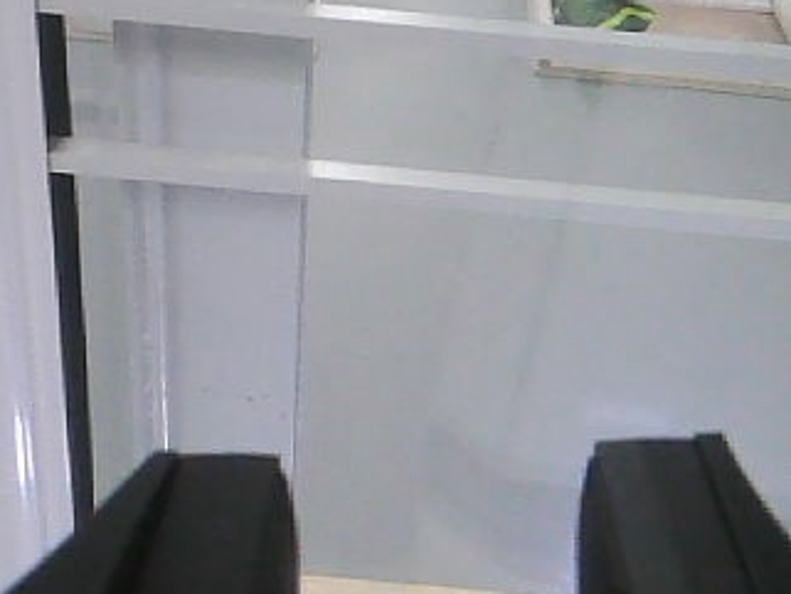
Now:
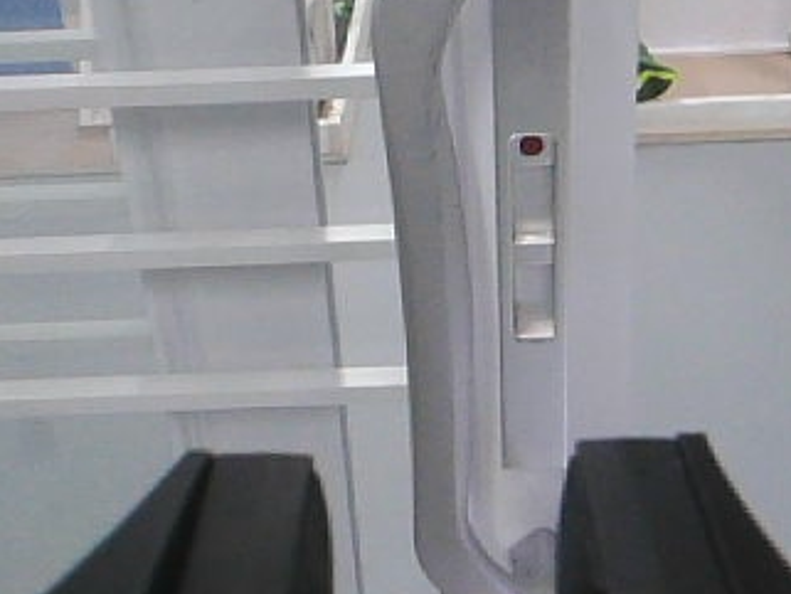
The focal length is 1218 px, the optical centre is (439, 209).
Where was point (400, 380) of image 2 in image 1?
[368, 179]
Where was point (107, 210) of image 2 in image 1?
out of view
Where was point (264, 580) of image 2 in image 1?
on the gripper
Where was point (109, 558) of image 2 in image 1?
on the gripper
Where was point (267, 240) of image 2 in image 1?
[252, 9]
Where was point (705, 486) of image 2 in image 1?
on the gripper
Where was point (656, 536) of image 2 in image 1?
on the gripper
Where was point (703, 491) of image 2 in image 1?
on the gripper
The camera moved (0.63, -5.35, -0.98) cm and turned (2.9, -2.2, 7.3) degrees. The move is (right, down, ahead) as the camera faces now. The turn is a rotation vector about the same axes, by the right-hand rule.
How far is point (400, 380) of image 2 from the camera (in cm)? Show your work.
Same point in image 1: (368, 179)
Lens distortion: small
Corrected for the turn = (368, 179) rotated by (-2.9, 2.2, -7.3) degrees = (415, 247)
Parallax in y = 247 - 380 = -133 px
Pixels from centre = 247 - 209 = 38 px
Depth = (focal length * move down - pixels from centre * move ahead) / parallax = (1218 * (-5.35) - 38 * (-0.98)) / (-133) = (-6516.3 - (-37.24)) / (-133) = -6479.06 / (-133) = 48.7 cm
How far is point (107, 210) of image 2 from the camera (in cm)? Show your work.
Same point in image 1: out of view, so can't triangulate
Estimated depth ≈ 46.2 cm
